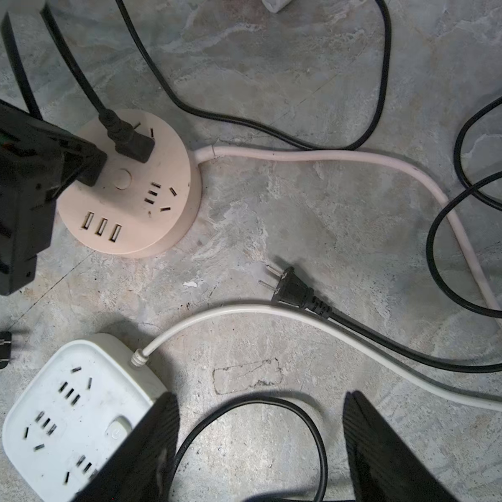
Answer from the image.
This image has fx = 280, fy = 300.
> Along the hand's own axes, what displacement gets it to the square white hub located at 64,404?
13.7 cm to the left; 9.5 cm down; 7.0 cm forward
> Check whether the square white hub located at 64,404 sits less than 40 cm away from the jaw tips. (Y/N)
Y
